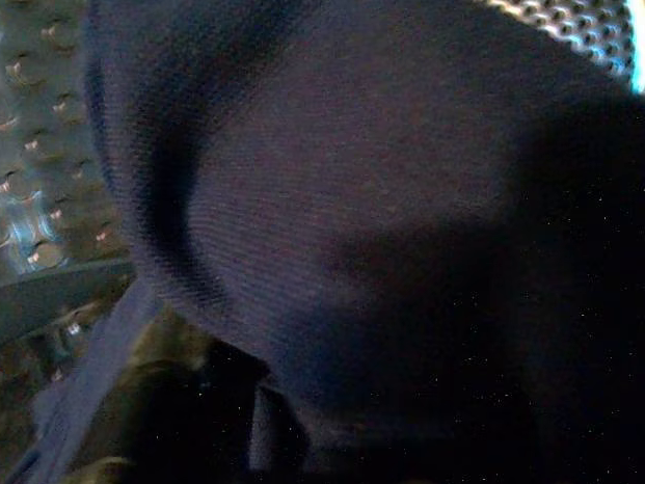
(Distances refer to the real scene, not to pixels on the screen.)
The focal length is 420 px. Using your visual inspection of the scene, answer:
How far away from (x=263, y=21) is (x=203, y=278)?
0.041 m

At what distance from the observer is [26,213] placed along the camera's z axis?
254 millimetres

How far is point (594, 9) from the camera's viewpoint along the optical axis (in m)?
0.374

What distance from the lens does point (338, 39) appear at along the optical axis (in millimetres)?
64

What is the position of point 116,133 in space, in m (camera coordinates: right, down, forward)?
(-0.031, -0.016, 0.063)

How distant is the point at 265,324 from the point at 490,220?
3.7 centimetres

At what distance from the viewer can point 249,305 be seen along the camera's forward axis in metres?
0.063

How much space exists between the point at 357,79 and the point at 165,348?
5.1 cm

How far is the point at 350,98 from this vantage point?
0.060 metres

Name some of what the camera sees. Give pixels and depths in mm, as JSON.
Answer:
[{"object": "dark blue cloth", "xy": [331, 199], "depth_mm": 57}]

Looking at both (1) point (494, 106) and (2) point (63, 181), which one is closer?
(1) point (494, 106)

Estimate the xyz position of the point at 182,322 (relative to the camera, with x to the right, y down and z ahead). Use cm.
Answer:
(-2.3, 1.3, 6.9)

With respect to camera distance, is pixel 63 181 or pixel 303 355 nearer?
pixel 303 355

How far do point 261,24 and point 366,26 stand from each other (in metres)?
0.016

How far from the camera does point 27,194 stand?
252mm

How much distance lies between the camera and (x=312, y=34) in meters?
0.064

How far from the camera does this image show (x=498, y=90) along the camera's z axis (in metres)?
0.061
